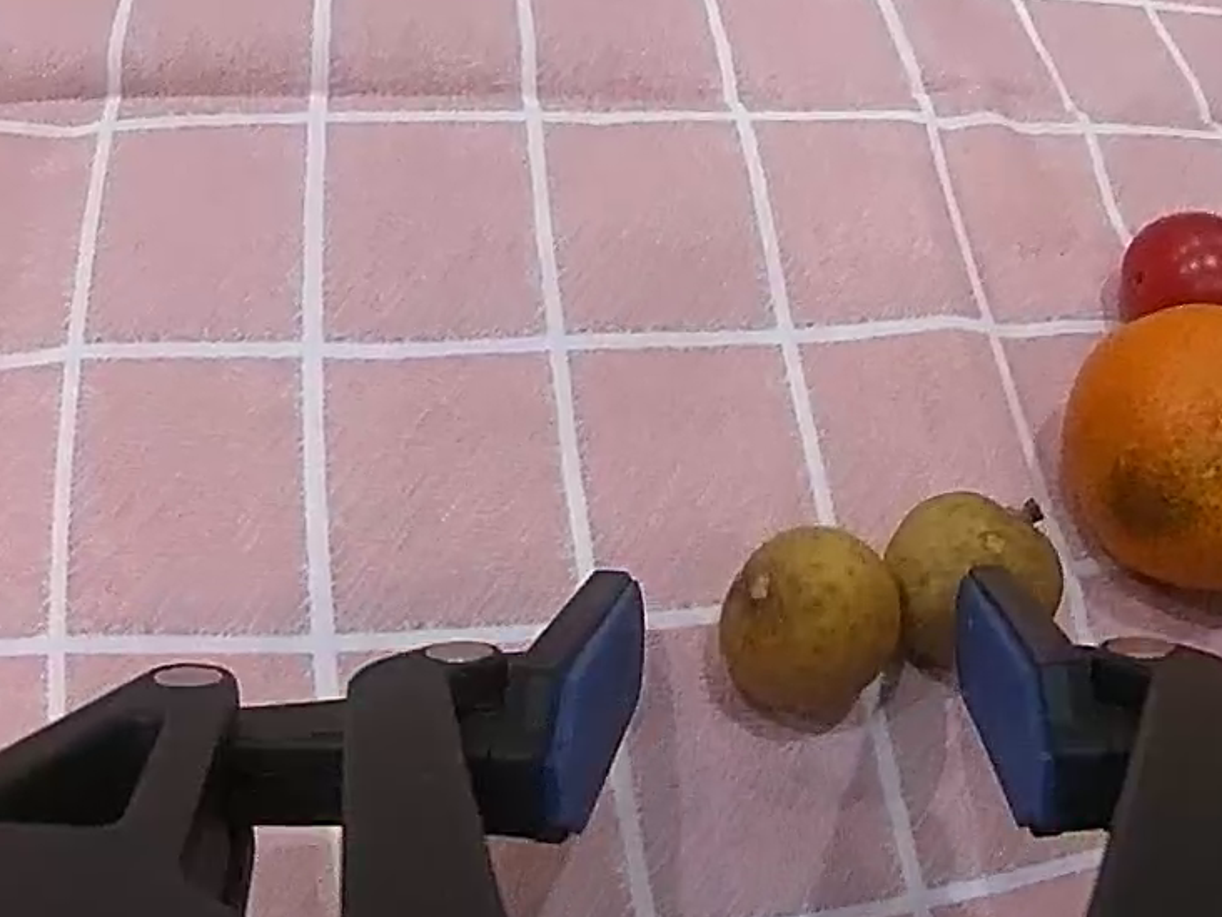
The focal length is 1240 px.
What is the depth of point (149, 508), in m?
0.17
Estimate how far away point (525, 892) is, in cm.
15.3
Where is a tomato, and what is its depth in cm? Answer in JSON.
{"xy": [1196, 253], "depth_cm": 22.3}
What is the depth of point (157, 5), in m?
0.22
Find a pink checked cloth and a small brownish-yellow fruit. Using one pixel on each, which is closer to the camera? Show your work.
Pink checked cloth: at (269, 72), depth ≈ 21.6 cm
Small brownish-yellow fruit: at (815, 615), depth ≈ 16.7 cm
Depths: 16.7 < 21.6
Closer: small brownish-yellow fruit
